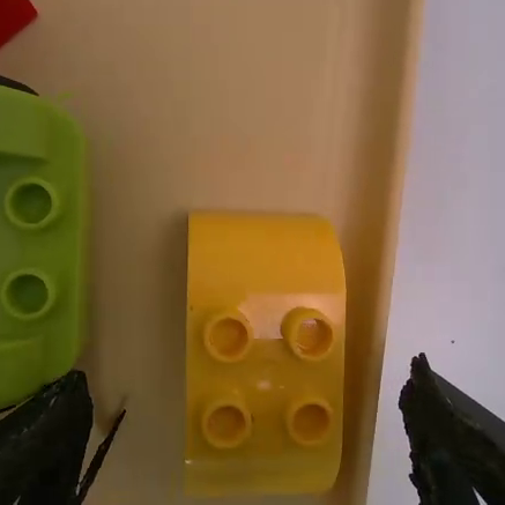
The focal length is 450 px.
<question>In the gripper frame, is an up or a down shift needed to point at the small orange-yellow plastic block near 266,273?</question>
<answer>Move up.</answer>
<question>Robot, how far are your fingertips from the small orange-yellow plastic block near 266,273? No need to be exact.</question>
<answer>It's 3 cm.</answer>
